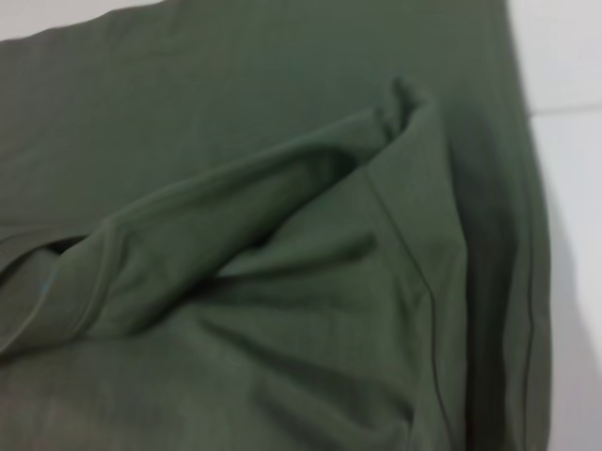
(1) Depth of the surface at (282,292) from the viewer?
Solution: 11.2 inches
(2) What distance separates the surface at (41,235) from the camera?
Solution: 14.8 inches
(3) How far into the scene is the surface at (447,18), counting from the camera?
Solution: 14.2 inches
